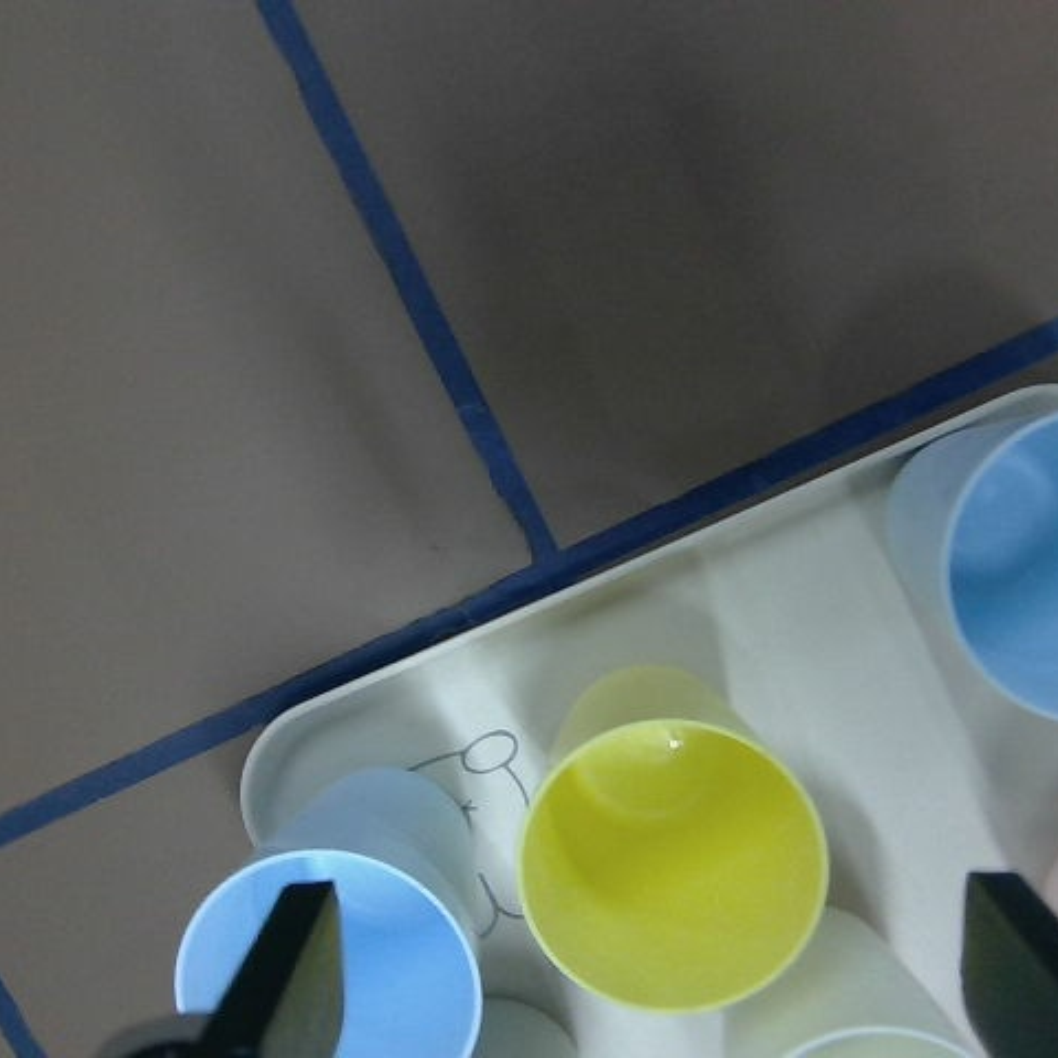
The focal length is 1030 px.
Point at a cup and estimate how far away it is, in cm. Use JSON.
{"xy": [675, 858], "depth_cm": 30.4}
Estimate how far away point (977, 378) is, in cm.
31.7
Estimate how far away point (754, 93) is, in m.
0.31
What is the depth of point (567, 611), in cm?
32.9
